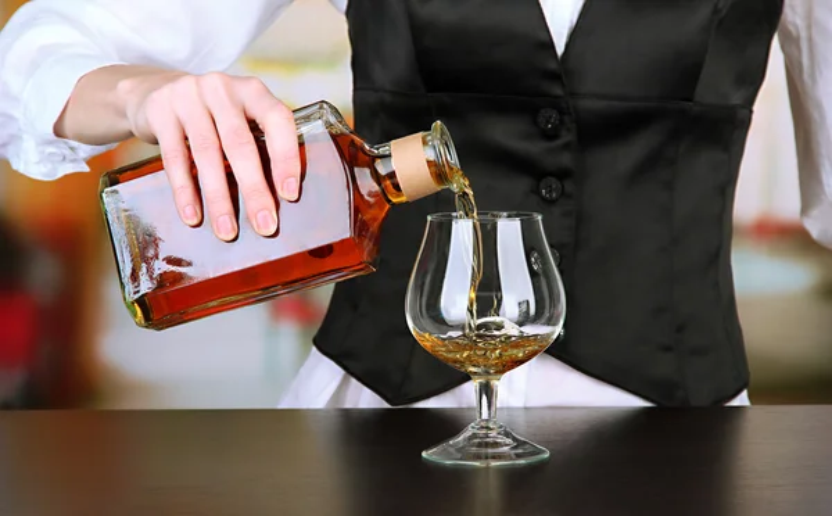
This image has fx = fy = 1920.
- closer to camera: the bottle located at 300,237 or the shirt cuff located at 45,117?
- That would be the bottle.
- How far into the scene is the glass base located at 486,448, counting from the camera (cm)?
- The depth is 110.5 centimetres.
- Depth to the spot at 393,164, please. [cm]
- Roughly 111.1 centimetres from the viewpoint.
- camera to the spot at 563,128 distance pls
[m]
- The depth is 1.413 metres.
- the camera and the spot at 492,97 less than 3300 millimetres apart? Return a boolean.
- true
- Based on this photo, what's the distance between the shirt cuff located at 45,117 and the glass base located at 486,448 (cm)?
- About 42.8 centimetres apart.
